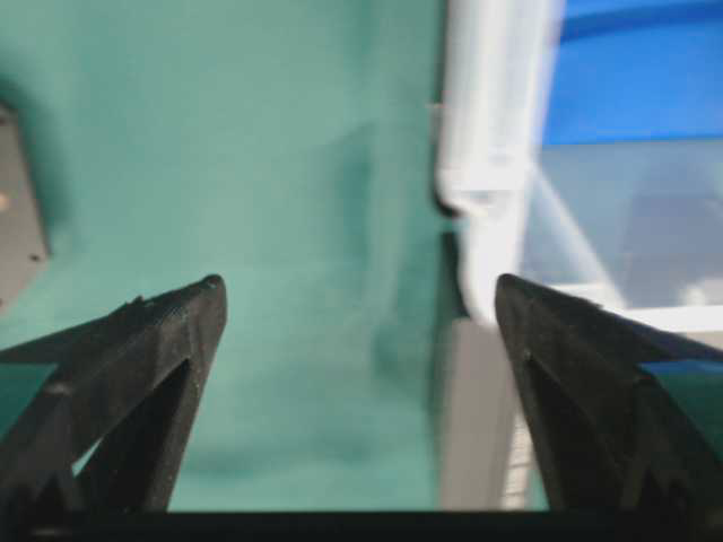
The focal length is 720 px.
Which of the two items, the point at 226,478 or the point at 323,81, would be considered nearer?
the point at 323,81

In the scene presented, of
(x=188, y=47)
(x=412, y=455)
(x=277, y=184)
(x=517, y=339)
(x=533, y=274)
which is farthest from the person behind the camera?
(x=412, y=455)

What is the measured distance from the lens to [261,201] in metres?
0.406

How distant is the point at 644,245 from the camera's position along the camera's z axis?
299 millimetres

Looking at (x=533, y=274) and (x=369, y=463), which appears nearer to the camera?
(x=533, y=274)

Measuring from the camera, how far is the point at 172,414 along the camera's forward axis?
0.143 metres

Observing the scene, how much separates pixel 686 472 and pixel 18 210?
1.230 ft

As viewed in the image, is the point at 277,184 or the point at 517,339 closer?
the point at 517,339

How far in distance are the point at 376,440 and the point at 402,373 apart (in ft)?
0.204

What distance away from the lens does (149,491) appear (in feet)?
0.424

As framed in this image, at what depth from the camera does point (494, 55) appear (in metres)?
0.214

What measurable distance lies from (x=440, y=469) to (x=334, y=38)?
0.794 feet

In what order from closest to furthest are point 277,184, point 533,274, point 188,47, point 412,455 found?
point 533,274
point 188,47
point 277,184
point 412,455

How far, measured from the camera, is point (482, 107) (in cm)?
22.1

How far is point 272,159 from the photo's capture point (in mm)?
394

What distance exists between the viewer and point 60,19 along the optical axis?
1.151 ft

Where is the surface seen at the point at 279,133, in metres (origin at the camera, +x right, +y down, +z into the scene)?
(-0.038, -0.071, 0.386)

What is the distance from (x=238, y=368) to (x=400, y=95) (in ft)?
0.672

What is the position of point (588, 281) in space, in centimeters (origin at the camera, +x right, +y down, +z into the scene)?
(9.0, 0.6, 27.3)

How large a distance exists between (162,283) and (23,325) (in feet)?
0.304

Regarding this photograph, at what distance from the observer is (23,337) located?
0.446 m

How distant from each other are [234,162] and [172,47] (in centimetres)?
6.7

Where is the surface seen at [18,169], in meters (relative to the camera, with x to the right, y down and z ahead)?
(-0.172, -0.050, 0.372)
